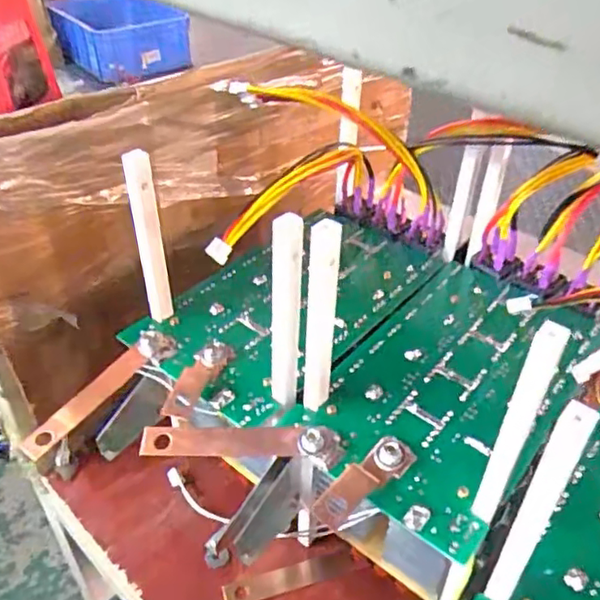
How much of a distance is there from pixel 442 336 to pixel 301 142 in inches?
10.35

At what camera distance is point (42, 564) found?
0.939 meters

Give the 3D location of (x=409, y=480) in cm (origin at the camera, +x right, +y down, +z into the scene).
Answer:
(6.1, 10.1, 33.9)

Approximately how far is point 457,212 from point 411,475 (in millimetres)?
250

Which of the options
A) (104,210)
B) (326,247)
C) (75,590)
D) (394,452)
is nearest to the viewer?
(326,247)

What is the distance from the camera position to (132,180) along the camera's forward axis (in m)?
0.373

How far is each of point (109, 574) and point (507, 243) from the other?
1.325ft

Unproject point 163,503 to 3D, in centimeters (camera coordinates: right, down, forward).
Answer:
(-11.5, 17.1, 51.1)

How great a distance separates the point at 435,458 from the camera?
0.352 meters

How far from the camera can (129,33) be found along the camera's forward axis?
252.4cm

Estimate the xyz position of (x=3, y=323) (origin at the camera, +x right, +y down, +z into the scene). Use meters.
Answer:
(-0.210, 0.016, 0.431)

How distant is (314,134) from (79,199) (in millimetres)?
248

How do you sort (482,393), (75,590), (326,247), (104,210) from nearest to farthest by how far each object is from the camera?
(326,247), (482,393), (104,210), (75,590)

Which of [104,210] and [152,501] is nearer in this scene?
[104,210]

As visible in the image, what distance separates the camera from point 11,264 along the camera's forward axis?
414 mm

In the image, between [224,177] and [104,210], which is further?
[224,177]

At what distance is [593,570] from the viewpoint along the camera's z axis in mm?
300

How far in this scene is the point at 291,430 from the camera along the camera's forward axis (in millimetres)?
359

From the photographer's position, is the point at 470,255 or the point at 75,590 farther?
the point at 75,590

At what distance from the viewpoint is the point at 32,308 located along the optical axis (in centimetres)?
43.5

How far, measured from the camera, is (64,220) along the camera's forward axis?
0.436m

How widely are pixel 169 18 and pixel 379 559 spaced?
2368 mm

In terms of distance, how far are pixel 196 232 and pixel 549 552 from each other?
0.392 metres
